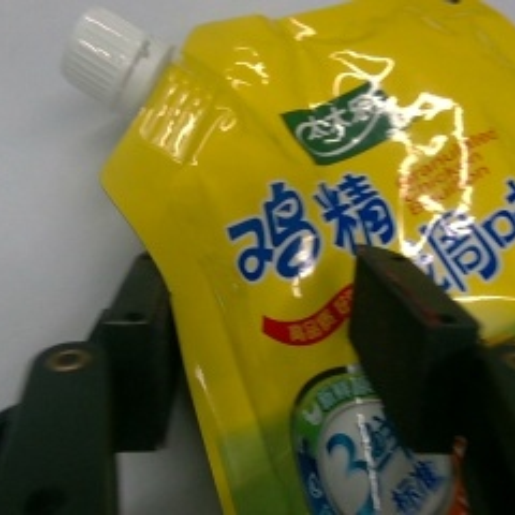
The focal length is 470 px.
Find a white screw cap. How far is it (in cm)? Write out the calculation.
Pixel: (106, 54)
Opposite edges: (71, 36), (152, 84)
Apparent size = sqrt((152 - 71)**2 + (84 - 36)**2) = 94 px
Physical size ~ 2.2 cm
Distance = focal length * physical size / apparent size = 470 * 2.2 / 94 = 11.0 cm
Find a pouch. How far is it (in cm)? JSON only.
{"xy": [413, 215], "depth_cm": 11.9}
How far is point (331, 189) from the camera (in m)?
0.117
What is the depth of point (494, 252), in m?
0.115
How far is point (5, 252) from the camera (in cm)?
11.7
